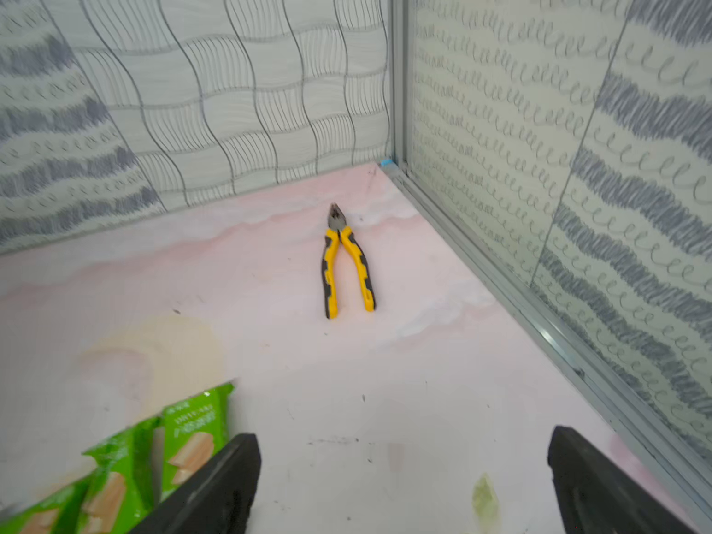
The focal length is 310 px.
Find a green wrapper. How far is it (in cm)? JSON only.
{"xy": [117, 504], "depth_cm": 19.8}
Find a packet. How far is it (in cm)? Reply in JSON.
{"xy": [38, 531], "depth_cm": 19.1}
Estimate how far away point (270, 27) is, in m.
0.423
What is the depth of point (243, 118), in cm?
46.9
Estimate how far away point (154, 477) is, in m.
0.226
